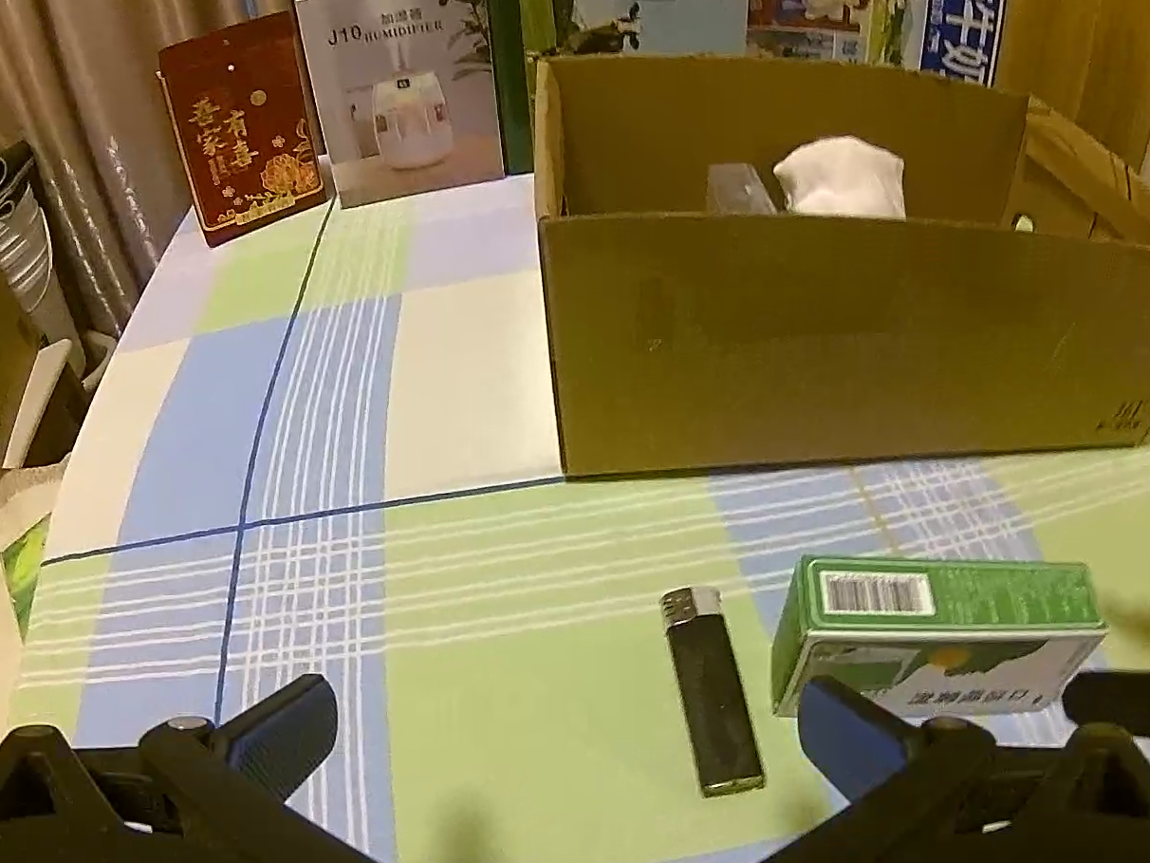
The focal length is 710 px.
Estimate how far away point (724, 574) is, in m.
0.287
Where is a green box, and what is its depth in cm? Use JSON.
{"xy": [927, 637], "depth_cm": 20.0}
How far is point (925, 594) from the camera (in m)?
0.207
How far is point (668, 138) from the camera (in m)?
0.393
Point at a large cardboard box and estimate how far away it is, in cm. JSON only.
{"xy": [706, 342], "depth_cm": 26.0}
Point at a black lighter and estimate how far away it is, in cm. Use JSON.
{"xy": [727, 758], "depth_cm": 22.8}
